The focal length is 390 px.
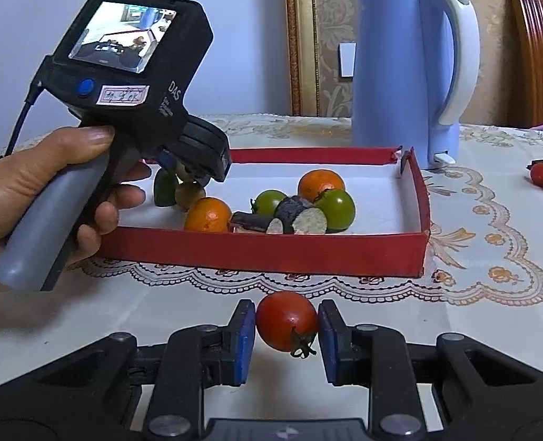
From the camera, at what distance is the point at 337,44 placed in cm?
92.0

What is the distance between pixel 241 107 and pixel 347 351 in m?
1.07

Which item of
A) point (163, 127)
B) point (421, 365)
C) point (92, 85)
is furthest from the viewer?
point (163, 127)

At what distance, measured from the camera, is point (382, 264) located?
0.26 m

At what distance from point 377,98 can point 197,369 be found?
0.43 metres

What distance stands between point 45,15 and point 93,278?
45.51 inches

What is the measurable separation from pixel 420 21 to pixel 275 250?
1.054ft

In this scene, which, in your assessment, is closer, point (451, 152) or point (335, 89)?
point (451, 152)

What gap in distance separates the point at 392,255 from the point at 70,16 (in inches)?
48.07

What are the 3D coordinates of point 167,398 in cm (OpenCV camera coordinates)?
(-1.9, 3.2, 6.5)

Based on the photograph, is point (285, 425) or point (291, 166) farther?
point (291, 166)

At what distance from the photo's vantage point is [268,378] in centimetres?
19.3

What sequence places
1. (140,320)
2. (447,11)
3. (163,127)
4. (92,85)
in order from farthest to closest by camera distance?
(447,11) → (140,320) → (163,127) → (92,85)

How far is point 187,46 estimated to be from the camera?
0.657 feet

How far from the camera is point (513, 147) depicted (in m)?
0.52

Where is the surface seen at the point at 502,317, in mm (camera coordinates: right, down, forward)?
(144, 62, 211)

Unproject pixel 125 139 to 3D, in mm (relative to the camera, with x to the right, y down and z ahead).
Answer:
(-86, -47, 216)

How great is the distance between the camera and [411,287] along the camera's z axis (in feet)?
0.83

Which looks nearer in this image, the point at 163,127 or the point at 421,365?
the point at 421,365

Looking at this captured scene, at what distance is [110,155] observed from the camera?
21.2 centimetres

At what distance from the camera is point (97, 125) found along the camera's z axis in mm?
205

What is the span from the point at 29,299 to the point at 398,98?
0.43 meters

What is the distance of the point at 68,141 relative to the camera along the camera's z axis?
18.6cm
